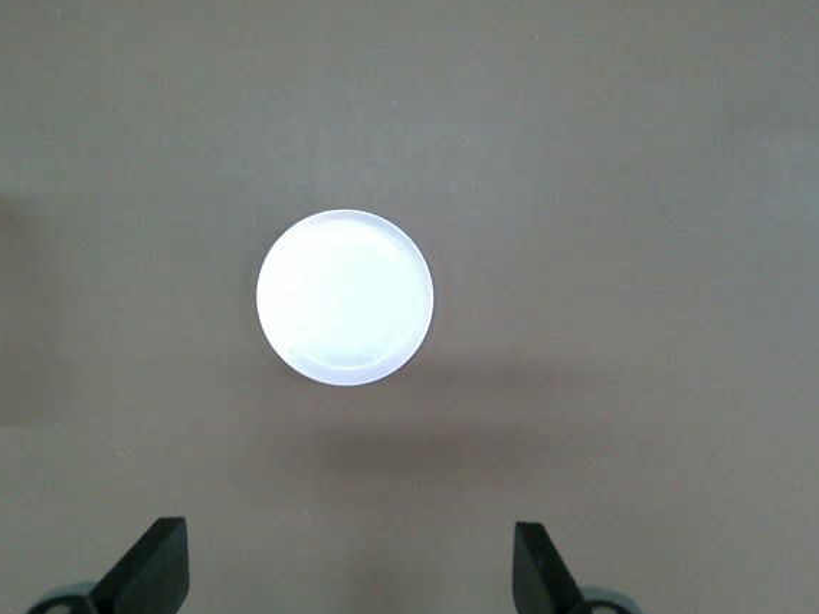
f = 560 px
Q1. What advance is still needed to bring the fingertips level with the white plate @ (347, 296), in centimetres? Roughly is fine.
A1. About 44 cm.

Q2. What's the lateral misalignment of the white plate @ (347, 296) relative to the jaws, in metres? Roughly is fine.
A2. Left 0.03 m.

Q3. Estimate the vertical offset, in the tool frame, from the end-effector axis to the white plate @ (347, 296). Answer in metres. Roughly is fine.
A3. Up 0.05 m.

